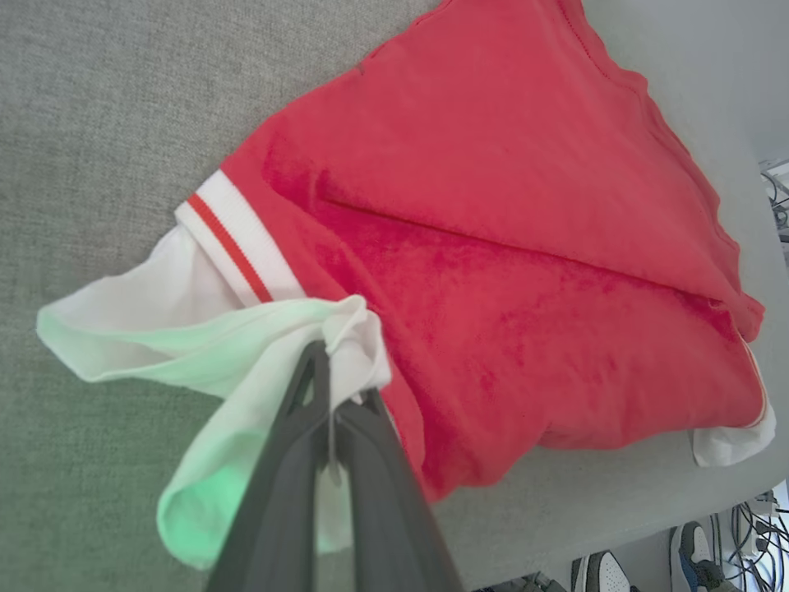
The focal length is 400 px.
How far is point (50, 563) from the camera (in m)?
0.111
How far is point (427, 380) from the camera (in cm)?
14.4
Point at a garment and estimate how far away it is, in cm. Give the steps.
Position in the image: (472, 187)
Opposite edges: (339, 77), (585, 447)
Size in pixels = √((585 − 339)² + (447 − 77)²) = 444 px
Real size ≈ 19.7 cm
Depth = focal length × real size ÷ size in pixels = 400 × 19.7 ÷ 444 = 17.7 cm
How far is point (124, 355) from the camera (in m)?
0.108
